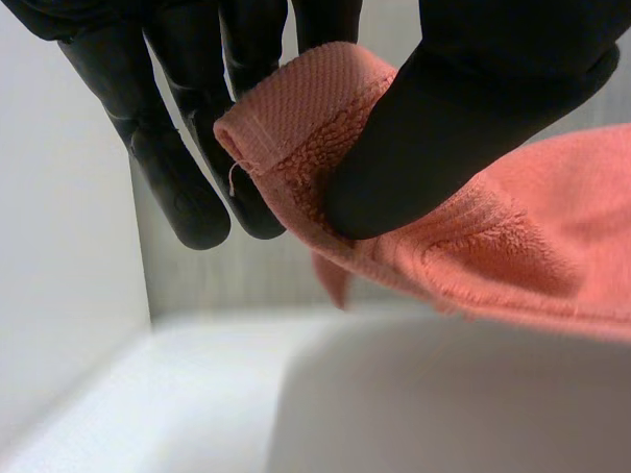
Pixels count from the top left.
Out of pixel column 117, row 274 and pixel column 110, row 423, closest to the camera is pixel column 110, row 423.
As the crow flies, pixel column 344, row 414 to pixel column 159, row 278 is 0.384 m.
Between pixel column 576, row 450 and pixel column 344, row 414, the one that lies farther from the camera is pixel column 344, row 414.
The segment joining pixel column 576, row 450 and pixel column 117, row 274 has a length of 0.529 m.
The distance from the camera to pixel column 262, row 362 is 0.477 m.
